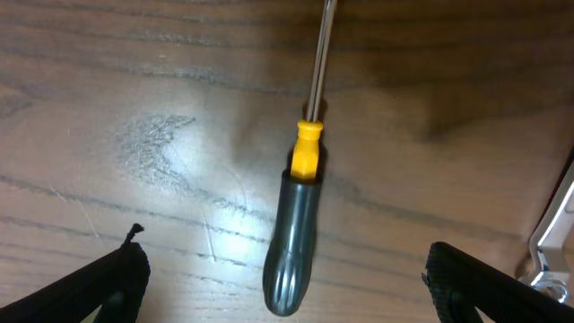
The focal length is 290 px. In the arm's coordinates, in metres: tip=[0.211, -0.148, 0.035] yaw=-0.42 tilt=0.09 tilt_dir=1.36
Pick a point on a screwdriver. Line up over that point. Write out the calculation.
Screwdriver: pixel (290, 254)
Spot straight below the gripper: (285, 213)
Offset right in the image ≈ 0.002 m
Offset up in the image ≈ -0.022 m
Image right, in the arm's axes = (cos(yaw), sin(yaw)) = (cos(-0.42), sin(-0.42)) = (0.913, -0.408)
Image up, in the arm's axes = (-sin(yaw), cos(yaw)) = (0.408, 0.913)
Move = offset right × image right + offset up × image up = 0.002 × (0.913, -0.408) + (-0.022) × (0.408, 0.913) = (-0.007, -0.021) m
New position = tip + move = (0.211, -0.148) + (-0.007, -0.021) = (0.204, -0.169) m
Distance to move = √((-0.007)² + (-0.021)²) = 0.022 m
Already lined up (within 0.02 m)? 0.022 ≥ 0.02, so no
